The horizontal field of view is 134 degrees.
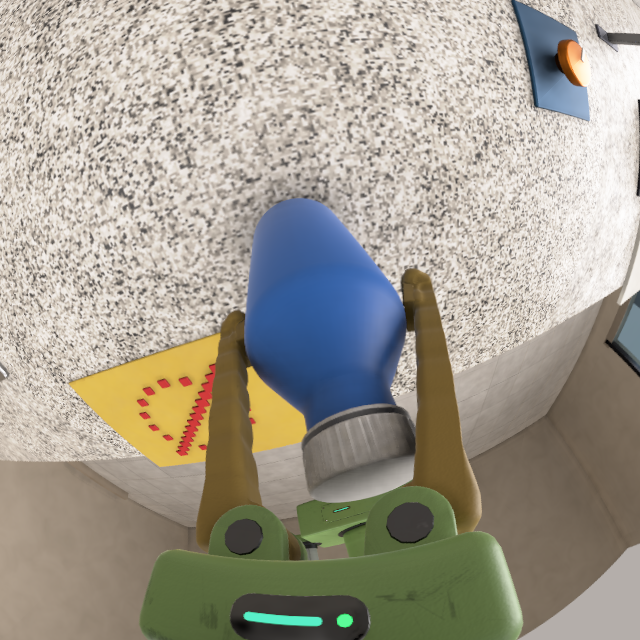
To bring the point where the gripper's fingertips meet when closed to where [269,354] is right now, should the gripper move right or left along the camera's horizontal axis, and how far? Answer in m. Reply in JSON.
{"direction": "left", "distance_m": 0.024}

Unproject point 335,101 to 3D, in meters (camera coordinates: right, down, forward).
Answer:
(0.014, -0.202, 0.197)

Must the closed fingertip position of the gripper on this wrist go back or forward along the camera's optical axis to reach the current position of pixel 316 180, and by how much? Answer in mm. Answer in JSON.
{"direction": "forward", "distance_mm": 67}

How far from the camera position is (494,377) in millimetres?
2212

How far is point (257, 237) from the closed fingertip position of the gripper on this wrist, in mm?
75

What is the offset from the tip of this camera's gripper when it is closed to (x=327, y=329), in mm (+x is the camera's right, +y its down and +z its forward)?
(-1, 12, -71)

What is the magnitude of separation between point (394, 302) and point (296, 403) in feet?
0.199

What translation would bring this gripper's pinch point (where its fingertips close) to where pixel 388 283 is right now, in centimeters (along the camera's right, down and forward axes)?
(2.8, -0.8, -5.0)

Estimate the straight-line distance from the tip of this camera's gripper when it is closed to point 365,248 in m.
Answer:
0.143

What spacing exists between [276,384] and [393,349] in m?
0.052

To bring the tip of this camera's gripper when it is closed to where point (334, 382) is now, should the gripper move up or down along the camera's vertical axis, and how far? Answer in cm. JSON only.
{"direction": "down", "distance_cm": 3.1}

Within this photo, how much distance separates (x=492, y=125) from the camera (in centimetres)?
22.1

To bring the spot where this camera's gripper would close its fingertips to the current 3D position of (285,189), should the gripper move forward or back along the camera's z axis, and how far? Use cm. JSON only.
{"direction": "forward", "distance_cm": 6.7}

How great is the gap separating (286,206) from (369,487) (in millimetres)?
196

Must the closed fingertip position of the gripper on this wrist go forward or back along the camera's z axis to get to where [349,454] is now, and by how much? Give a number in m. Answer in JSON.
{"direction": "back", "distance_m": 0.103}

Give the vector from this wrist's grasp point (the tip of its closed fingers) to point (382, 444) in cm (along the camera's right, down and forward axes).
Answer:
(1.4, 4.4, -10.2)

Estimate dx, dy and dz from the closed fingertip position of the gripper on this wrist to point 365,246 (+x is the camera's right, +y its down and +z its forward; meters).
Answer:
(0.046, -0.071, 0.115)

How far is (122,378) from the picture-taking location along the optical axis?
32.1cm

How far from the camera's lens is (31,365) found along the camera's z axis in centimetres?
27.5

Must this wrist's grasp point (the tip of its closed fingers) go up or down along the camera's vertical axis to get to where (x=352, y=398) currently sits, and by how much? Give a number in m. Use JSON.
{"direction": "down", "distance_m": 0.035}
